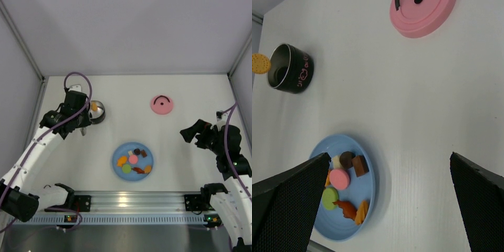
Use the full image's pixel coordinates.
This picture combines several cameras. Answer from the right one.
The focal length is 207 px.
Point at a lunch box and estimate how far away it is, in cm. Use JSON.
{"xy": [291, 70], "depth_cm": 48.8}
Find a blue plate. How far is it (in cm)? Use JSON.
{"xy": [337, 223], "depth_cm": 39.6}
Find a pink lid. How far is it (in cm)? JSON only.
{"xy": [421, 13], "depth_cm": 34.5}
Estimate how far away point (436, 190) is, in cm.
30.4
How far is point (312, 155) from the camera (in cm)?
45.1
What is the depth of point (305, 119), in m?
0.525
